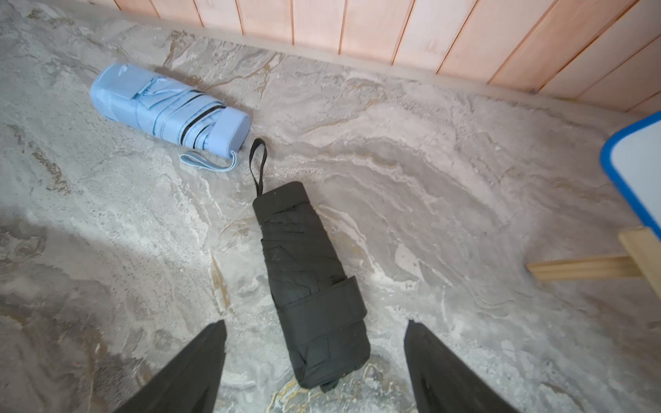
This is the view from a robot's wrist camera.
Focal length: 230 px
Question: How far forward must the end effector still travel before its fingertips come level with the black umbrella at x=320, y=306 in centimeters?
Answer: 7.0

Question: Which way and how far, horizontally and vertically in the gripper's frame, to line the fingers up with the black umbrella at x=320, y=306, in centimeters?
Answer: 0.1 to the right and 6.4 down

